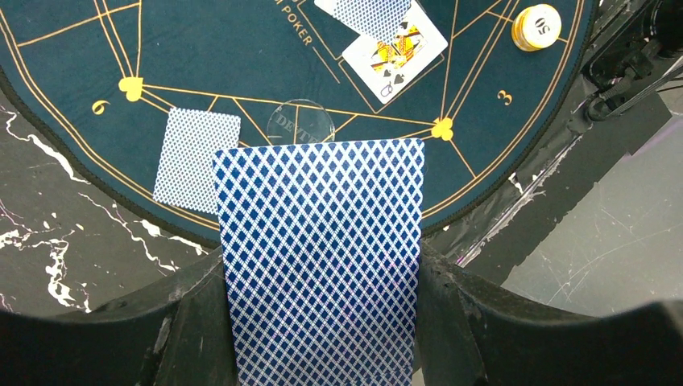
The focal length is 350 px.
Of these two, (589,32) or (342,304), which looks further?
(589,32)

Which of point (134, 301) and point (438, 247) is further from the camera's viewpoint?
point (438, 247)

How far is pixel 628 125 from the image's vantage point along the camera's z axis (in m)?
0.381

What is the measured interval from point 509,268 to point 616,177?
0.161m

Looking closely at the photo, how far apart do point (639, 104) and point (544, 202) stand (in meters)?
0.150

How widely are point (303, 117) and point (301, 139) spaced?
0.067 feet

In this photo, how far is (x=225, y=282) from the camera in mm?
102

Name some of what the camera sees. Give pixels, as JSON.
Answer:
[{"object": "clear round dealer disc", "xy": [300, 122]}]

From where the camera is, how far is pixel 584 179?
0.383m

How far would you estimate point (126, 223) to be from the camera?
327 mm

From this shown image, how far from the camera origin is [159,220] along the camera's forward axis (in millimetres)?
327

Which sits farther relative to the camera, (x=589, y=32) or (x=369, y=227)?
(x=589, y=32)

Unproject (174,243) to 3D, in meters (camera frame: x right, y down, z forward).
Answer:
(-0.155, 0.045, 0.335)

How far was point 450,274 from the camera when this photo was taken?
0.097 meters

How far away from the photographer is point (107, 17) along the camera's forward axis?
0.969 ft

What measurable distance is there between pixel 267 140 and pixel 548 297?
0.360m

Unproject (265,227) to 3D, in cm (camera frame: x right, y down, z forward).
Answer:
(-2.0, 0.9, 10.1)

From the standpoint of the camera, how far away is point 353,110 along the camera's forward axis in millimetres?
335
